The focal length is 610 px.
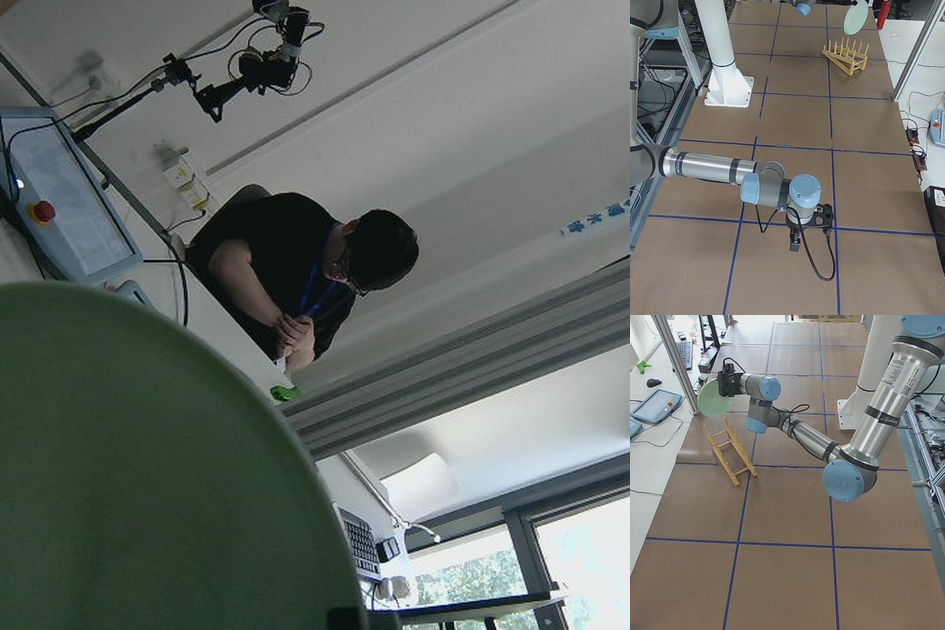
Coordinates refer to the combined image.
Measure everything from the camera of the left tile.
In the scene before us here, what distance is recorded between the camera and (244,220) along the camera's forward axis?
1623mm

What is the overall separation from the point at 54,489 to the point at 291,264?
1.479m

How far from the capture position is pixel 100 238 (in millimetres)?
1016

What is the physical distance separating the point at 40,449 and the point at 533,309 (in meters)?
0.380

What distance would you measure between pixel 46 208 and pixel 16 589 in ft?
2.572

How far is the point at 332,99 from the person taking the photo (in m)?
2.346

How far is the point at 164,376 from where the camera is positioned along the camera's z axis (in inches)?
7.88

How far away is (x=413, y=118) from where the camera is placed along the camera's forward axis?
7.983ft

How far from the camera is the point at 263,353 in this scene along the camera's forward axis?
150.1 cm

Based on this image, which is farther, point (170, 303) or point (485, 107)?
point (485, 107)

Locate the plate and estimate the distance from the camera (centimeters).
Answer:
(96,472), 20.0 centimeters

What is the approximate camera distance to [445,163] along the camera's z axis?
2.594 meters

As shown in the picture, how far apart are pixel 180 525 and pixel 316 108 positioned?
2.336 meters

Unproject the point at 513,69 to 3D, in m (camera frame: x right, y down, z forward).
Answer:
(0.763, -0.940, 2.335)

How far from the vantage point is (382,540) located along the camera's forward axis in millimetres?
1689

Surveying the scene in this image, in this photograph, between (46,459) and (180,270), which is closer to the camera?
(46,459)

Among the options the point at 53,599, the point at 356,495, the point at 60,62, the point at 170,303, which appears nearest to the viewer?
the point at 53,599

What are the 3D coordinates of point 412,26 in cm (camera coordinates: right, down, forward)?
(35.0, -103.2, 218.3)
